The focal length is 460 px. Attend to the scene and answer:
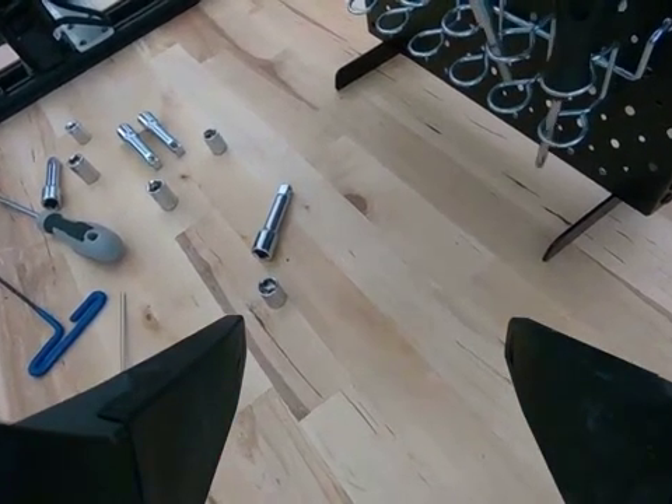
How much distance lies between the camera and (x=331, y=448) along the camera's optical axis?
27.5 cm

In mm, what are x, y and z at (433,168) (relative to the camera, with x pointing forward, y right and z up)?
(371, 80, 68)

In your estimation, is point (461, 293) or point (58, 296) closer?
point (461, 293)

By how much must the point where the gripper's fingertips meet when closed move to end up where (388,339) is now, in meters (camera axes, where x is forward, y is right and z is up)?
(0.195, 0.025, -0.040)

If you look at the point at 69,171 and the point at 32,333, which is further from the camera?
the point at 69,171

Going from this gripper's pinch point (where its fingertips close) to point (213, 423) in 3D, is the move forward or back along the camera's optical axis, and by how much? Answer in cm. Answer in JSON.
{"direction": "back", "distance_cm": 2.4}

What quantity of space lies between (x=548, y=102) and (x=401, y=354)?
0.189 meters

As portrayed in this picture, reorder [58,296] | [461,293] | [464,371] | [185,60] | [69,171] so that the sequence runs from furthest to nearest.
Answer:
[185,60], [69,171], [58,296], [461,293], [464,371]

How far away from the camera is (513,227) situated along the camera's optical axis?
0.329m

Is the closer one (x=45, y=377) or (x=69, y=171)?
(x=45, y=377)

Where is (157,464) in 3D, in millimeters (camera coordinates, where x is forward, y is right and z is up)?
(64, -25, -30)

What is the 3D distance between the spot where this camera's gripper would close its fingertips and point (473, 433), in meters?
0.190

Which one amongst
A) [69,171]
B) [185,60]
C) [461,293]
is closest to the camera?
[461,293]

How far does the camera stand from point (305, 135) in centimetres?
42.3

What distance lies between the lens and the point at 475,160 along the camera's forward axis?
36.6cm

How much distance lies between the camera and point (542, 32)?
26.1 centimetres

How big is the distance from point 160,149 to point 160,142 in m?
0.011

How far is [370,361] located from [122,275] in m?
0.225

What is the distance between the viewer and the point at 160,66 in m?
0.534

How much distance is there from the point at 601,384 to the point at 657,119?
23.6 centimetres

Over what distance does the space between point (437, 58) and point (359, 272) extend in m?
0.180

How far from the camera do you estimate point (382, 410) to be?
0.921 feet

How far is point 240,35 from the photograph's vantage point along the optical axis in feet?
1.749

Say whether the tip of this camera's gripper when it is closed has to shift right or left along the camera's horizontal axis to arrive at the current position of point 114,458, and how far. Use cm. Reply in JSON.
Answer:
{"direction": "left", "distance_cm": 3.7}

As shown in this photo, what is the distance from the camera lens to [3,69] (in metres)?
0.563

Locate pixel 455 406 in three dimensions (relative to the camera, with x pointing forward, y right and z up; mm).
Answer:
(273, 73, -94)

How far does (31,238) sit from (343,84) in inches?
13.19
